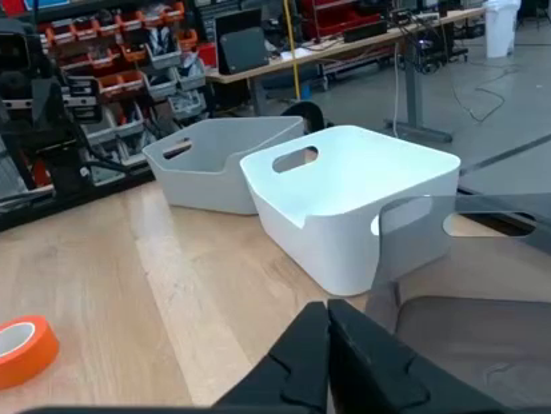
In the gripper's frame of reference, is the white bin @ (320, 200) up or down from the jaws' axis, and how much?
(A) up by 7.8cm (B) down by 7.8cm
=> B
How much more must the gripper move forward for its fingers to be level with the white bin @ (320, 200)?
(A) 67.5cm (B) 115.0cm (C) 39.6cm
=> C
